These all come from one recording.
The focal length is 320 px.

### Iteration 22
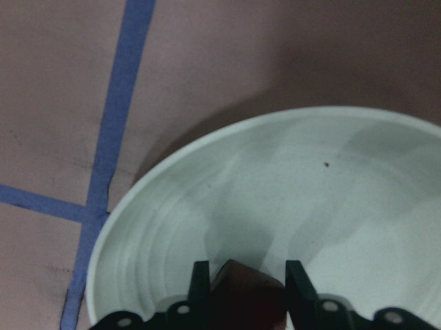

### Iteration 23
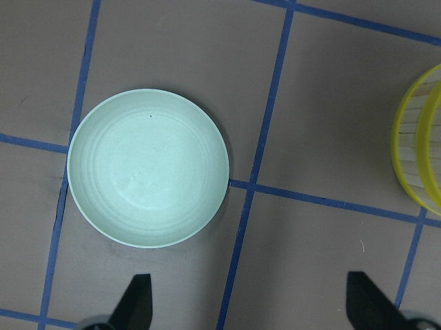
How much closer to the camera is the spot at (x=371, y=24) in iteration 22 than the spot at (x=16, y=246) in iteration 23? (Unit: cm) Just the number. 30.8
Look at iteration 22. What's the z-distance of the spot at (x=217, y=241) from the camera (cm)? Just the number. 16.0
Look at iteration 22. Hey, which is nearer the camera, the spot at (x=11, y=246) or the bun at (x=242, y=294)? bun at (x=242, y=294)
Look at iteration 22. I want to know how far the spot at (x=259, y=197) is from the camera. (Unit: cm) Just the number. 14.9
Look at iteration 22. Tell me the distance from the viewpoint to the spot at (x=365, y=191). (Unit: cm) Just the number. 14.8
